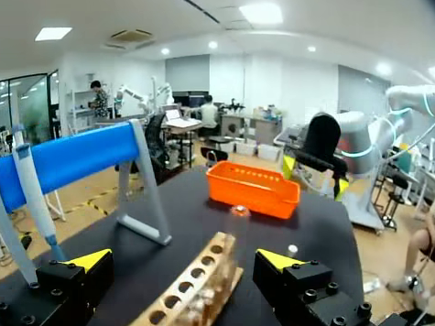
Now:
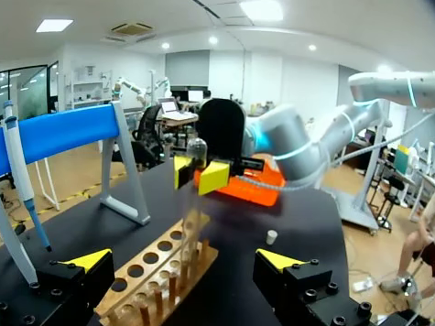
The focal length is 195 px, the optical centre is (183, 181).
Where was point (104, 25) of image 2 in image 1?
[104, 32]
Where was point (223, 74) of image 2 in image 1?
[224, 78]
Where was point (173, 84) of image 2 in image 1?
[174, 90]
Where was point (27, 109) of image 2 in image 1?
[29, 117]
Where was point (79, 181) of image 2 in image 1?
[85, 191]
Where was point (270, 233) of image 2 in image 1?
[291, 248]
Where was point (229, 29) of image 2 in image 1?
[229, 33]
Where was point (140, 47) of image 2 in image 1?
[140, 53]
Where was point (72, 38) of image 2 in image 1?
[72, 46]
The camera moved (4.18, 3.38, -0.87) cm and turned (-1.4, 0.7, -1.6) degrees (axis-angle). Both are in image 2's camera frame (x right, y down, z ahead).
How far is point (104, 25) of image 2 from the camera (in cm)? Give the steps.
In image 1: (104, 32)
Lens distortion: too large to triangulate
Depth by eye ≈ 260.5 cm
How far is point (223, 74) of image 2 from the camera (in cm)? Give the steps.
In image 1: (224, 78)
Lens distortion: too large to triangulate
Depth by eye ≈ 489.3 cm
